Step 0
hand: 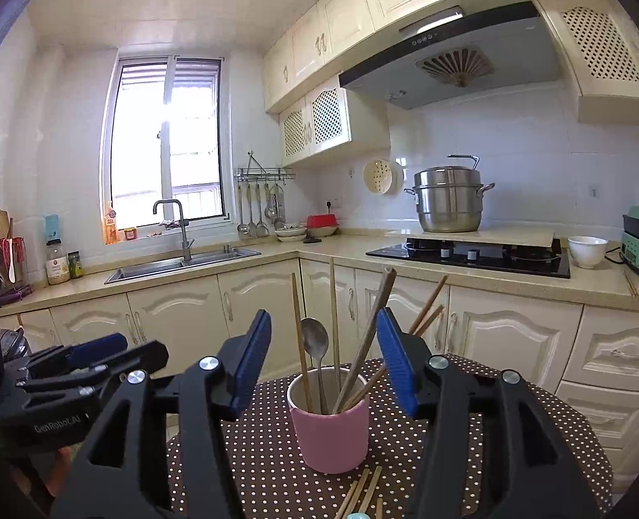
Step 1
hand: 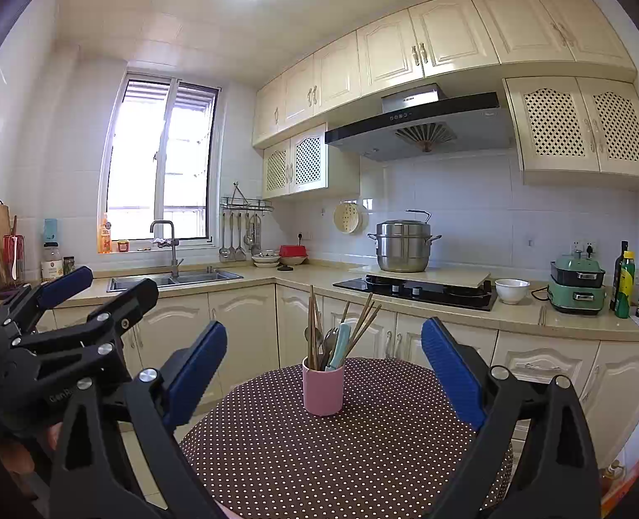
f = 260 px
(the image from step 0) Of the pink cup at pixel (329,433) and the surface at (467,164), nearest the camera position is the pink cup at pixel (329,433).
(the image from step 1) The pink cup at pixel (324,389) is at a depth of 44.2cm.
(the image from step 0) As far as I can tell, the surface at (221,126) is 159.5cm from the camera.
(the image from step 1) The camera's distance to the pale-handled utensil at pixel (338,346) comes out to 47.6cm.
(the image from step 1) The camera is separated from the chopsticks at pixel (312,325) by 51.9cm.
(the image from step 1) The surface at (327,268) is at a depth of 189.7cm.
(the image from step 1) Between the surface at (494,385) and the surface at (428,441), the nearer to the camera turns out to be the surface at (494,385).
